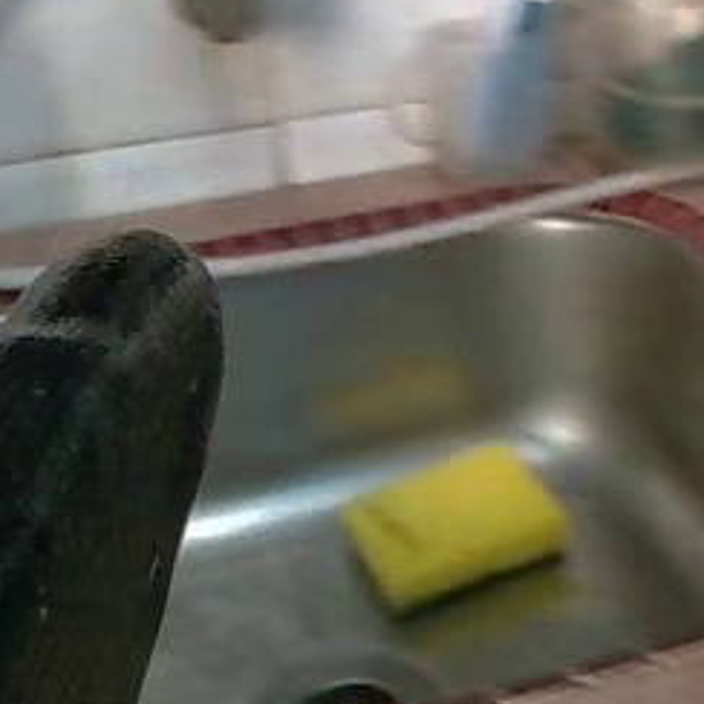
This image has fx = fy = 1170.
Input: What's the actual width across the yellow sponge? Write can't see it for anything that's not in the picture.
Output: 6.7 cm.
